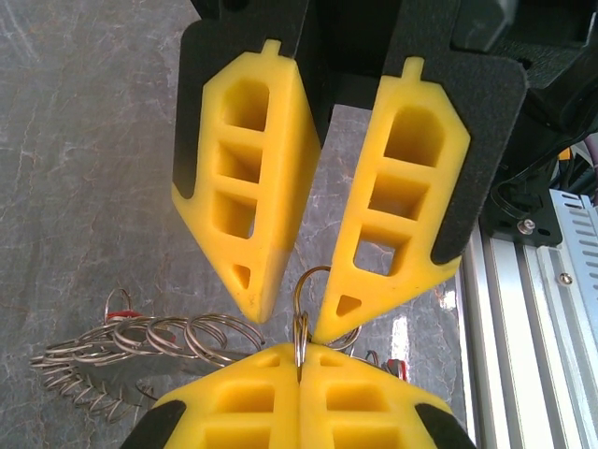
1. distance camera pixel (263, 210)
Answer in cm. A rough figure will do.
around 8 cm
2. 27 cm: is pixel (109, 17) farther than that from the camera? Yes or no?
yes
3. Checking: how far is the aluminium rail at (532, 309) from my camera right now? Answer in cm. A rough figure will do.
around 28 cm
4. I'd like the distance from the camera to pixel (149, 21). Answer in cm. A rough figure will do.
around 42 cm
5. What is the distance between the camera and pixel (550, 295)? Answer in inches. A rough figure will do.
around 11 in
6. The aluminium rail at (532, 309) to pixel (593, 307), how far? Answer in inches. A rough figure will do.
around 2 in
